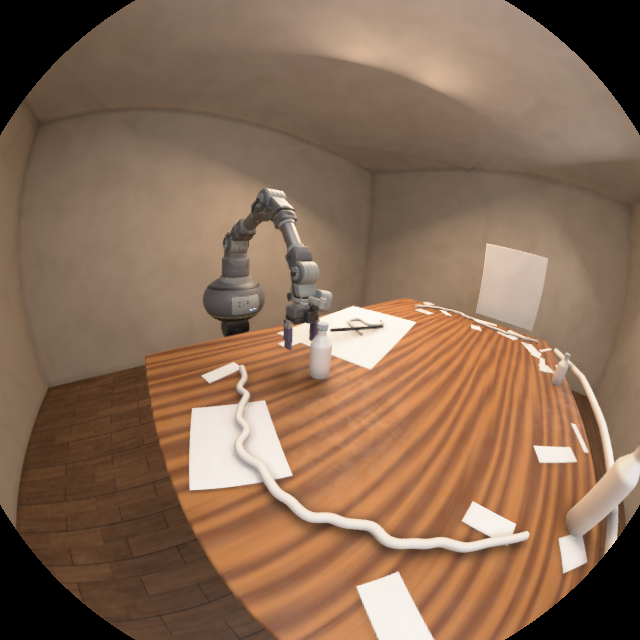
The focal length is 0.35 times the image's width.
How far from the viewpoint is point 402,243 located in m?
3.16

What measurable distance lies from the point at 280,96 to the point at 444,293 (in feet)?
10.15

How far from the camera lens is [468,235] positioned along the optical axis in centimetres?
238.5

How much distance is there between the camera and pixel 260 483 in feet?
0.95

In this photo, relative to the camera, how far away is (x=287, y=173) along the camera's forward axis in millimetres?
2230

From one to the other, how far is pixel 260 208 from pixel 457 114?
2.03m

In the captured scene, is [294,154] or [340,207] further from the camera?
[340,207]

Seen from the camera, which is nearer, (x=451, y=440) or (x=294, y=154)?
(x=451, y=440)

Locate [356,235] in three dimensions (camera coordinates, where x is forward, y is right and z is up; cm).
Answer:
(337.0, 58.6, 135.7)

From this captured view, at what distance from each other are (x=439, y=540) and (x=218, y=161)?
2684 mm

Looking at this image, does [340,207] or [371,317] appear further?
[340,207]

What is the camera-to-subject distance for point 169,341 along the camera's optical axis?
1.89 metres

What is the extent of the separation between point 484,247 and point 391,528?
3.16 meters

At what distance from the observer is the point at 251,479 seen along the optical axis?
0.957ft

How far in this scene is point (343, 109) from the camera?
143.1 cm

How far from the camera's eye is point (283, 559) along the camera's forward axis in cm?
16.7

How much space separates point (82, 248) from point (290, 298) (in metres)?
2.02

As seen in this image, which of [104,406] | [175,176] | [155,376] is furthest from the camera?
[175,176]

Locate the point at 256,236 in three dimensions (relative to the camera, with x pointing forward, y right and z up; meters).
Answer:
(2.256, -0.695, 0.915)

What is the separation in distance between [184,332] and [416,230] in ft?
10.92

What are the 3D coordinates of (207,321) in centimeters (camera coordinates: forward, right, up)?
(214.4, -118.5, -1.6)

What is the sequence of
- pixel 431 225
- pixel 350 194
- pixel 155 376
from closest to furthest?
pixel 155 376, pixel 431 225, pixel 350 194

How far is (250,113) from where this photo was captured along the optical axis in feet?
4.84
